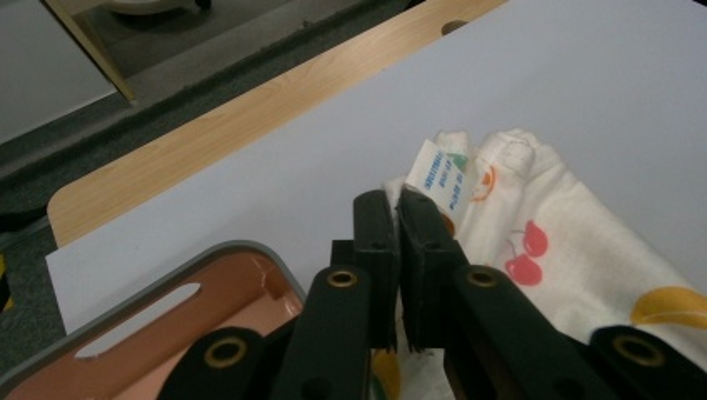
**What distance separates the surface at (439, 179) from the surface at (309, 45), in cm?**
144.2

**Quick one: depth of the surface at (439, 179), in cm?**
12.9

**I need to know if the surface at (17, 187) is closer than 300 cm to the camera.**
Yes

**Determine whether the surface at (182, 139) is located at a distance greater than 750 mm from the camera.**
No

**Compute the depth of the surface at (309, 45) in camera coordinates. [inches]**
56.0

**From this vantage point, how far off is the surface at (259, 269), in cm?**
26.3

